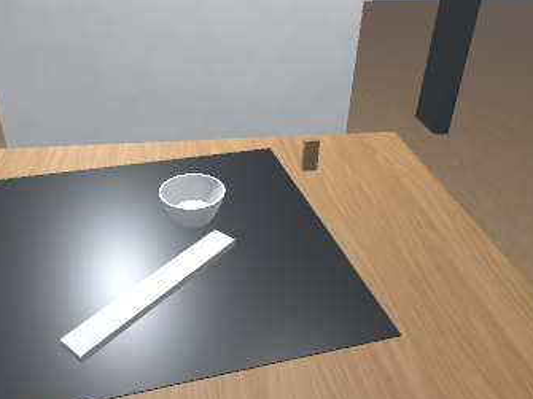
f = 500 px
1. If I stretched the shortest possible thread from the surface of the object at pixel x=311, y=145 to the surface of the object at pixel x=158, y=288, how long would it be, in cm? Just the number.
21.5
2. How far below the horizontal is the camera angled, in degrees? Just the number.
33
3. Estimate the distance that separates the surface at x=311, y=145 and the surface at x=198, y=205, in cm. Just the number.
20.6
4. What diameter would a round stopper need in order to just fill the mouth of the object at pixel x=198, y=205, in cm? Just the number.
8.2
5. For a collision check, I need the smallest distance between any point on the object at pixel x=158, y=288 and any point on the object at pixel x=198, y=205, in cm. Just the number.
1.9
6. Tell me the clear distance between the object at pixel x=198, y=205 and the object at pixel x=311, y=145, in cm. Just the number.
16.5
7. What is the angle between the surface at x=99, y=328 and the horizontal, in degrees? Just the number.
1
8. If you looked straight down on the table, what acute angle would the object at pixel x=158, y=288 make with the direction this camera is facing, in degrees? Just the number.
34
